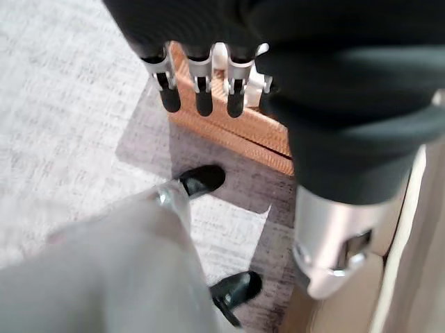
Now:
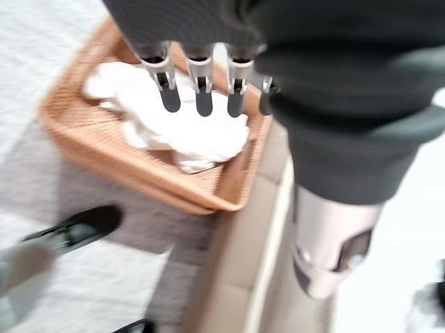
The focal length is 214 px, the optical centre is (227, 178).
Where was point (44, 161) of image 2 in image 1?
[158, 124]
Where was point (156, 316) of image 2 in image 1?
[259, 270]
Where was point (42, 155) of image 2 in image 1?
[156, 118]
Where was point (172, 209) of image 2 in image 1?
[269, 169]
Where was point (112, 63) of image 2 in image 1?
hidden
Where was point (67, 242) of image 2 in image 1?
[184, 194]
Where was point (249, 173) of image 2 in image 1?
hidden
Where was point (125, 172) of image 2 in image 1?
[236, 124]
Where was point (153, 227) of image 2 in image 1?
[252, 186]
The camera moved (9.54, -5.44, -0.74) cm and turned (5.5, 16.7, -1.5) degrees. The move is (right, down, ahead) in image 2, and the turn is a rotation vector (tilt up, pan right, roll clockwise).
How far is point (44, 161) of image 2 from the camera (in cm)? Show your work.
Same point in image 1: (158, 124)
Lens distortion: small
Corrected for the turn = (158, 124) rotated by (-5.5, -16.7, 1.5) degrees = (84, 136)
Shift in x = 84 - 44 = 40 px
Pixels from centre = 84 - 227 = -143 px
Depth = (focal length * move right - pixels from centre * move ahead) / shift = (214 * 9.54 - (-143) * (-0.74)) / 40 = (2041.56 - 105.82) / 40 = 1935.74 / 40 = 48.4 cm
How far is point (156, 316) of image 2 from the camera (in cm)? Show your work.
Same point in image 1: (259, 270)
Lens distortion: small
Corrected for the turn = (259, 270) rotated by (-5.5, -16.7, 1.5) degrees = (193, 296)
Shift in x = 193 - 156 = 37 px
Pixels from centre = 193 - 227 = -34 px
Depth = (focal length * move right - pixels from centre * move ahead) / shift = (214 * 9.54 - (-34) * (-0.74)) / 37 = (2041.56 - 25.16) / 37 = 2016.4 / 37 = 54.5 cm
